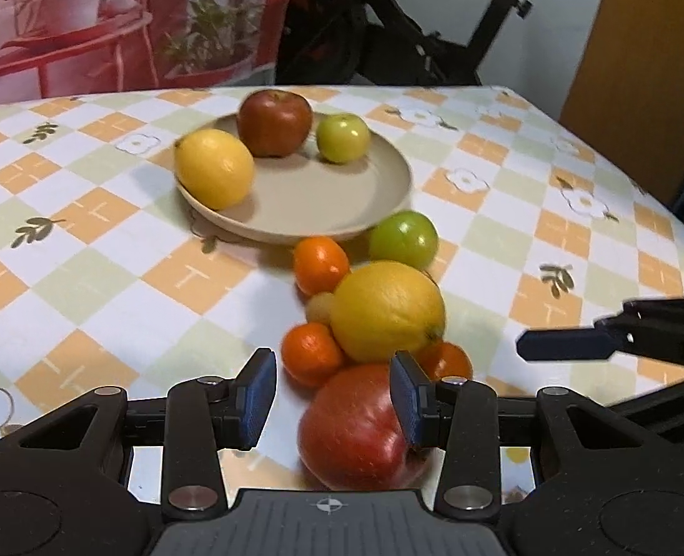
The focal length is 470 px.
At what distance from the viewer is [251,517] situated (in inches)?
2.20

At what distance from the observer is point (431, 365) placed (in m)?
0.236

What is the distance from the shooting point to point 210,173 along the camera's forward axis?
1.015 ft

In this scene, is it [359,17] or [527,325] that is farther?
[359,17]

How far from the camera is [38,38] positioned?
65.8 cm

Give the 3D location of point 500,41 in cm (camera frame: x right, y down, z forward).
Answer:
(52.9, -76.9, 133.3)

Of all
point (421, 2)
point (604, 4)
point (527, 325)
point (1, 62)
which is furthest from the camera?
point (421, 2)

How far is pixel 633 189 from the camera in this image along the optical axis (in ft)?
1.626

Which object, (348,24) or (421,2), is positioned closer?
(348,24)

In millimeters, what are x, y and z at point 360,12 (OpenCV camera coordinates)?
(61, -794, 1244)

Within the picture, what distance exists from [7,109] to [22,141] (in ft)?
0.356

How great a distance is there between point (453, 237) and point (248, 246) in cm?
16.1

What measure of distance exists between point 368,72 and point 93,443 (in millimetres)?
1491

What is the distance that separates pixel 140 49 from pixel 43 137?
650mm

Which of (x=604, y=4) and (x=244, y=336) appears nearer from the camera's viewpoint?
(x=244, y=336)

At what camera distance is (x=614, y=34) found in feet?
2.316

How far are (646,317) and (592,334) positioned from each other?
0.038 meters

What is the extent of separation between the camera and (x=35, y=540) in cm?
4.5

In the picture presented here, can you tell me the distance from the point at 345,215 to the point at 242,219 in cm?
8.0

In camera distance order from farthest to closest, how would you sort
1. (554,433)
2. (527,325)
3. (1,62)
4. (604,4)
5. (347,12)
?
(347,12) → (604,4) → (1,62) → (527,325) → (554,433)

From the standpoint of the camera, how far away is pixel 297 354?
0.237 metres

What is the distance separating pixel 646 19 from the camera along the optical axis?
0.650 m

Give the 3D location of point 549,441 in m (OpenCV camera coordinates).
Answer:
(0.039, 0.031, 0.078)
